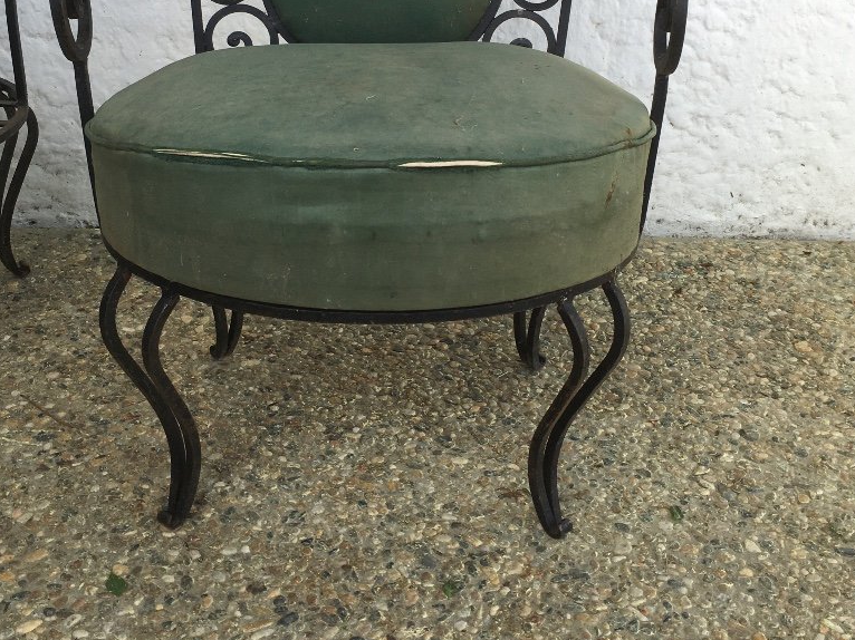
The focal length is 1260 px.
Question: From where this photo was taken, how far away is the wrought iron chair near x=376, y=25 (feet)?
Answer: Somewhere near 4.8 ft.

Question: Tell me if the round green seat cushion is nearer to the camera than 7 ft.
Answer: Yes

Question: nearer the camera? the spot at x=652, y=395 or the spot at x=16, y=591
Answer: The spot at x=16, y=591 is in front.

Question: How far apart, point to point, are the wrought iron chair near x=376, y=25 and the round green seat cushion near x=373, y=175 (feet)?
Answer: It comes to 1.5 ft.

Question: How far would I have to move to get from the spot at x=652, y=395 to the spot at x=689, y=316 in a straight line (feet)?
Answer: Best guess: 0.7 ft.

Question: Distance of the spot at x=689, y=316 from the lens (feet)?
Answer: Roughly 5.6 ft.

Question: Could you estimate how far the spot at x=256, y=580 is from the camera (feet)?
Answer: I'd say 3.9 ft.

